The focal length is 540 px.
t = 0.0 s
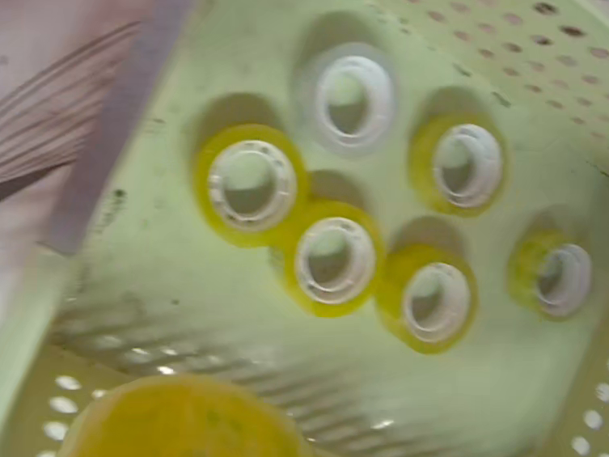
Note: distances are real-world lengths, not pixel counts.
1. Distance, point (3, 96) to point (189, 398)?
17.0 cm
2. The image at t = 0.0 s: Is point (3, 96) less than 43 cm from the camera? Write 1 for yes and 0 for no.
1
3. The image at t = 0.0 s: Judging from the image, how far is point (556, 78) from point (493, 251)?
8.9 cm
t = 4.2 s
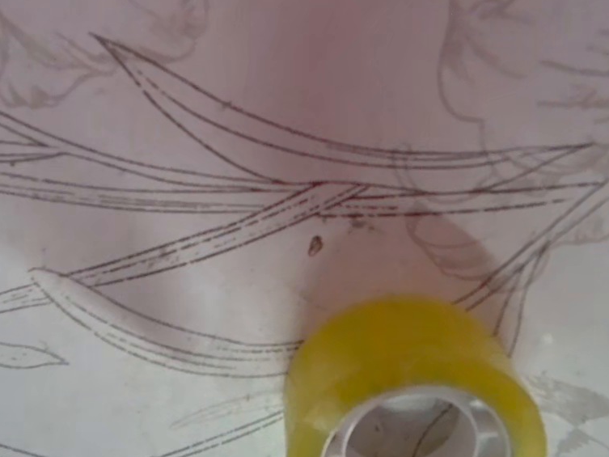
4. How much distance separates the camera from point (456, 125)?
9.5 cm
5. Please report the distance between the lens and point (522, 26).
8.9 cm
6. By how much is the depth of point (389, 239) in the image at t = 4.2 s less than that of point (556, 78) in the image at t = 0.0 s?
13.1 cm
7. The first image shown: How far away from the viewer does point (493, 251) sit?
28.5 cm
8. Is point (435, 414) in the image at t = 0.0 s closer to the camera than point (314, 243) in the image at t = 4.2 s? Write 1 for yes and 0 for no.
0
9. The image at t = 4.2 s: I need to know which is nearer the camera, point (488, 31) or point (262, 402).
point (488, 31)
